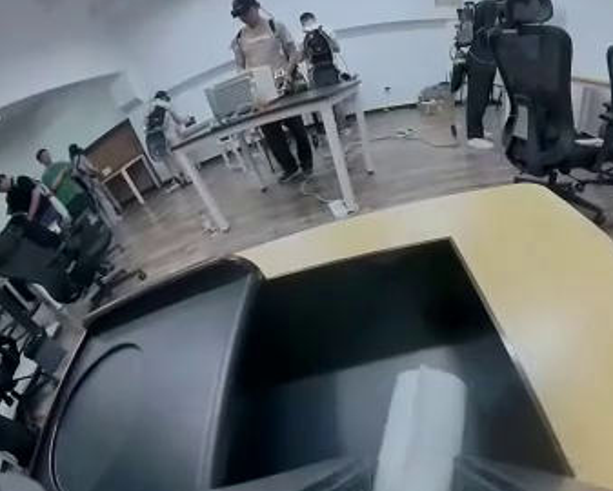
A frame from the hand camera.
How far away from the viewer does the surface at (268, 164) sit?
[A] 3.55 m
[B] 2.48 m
[A]
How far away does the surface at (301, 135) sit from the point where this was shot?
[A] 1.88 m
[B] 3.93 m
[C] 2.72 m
[C]
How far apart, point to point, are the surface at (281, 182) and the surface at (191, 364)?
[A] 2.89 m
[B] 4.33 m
[A]
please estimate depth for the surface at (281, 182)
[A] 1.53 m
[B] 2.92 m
[B]
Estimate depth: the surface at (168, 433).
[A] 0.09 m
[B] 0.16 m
[A]
